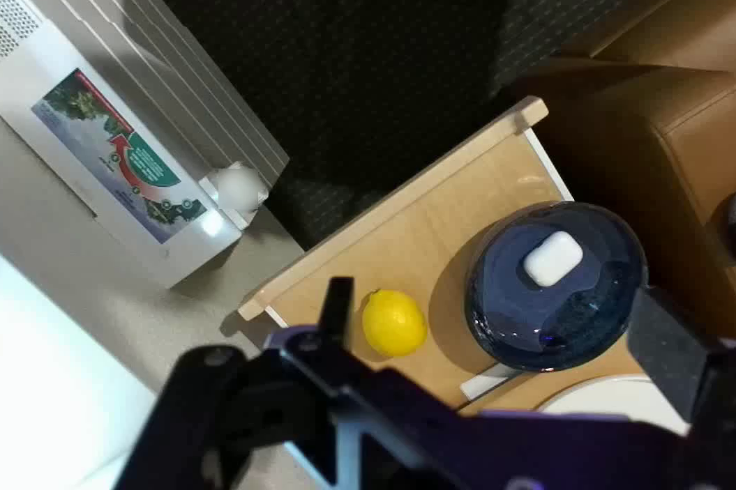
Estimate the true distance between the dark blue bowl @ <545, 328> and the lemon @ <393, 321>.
Roughly 174 millimetres
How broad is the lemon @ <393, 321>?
Roughly 66 millimetres
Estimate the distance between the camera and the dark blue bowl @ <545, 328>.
Roughly 574 millimetres
